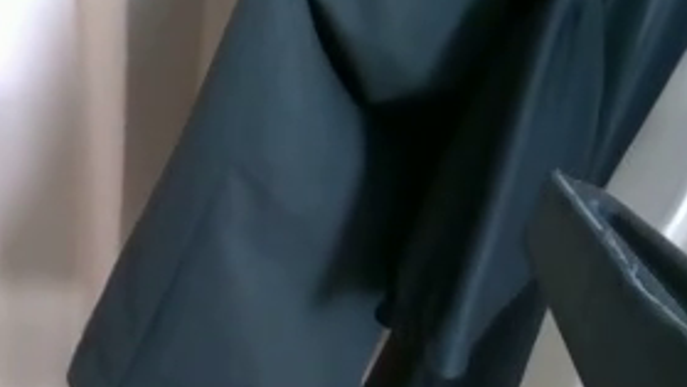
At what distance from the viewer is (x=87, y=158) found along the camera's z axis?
85.2cm

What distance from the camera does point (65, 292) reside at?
100.1 cm

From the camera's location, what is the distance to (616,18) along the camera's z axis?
1.784ft

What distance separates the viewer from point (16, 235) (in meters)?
0.923
